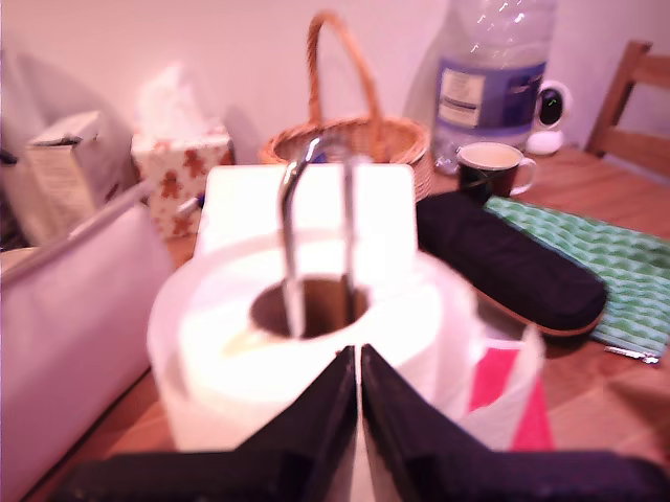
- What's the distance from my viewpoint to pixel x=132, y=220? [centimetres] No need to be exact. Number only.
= 41
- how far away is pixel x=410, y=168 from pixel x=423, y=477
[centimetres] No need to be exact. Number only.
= 46
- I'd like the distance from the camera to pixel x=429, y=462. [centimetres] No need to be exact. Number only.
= 6
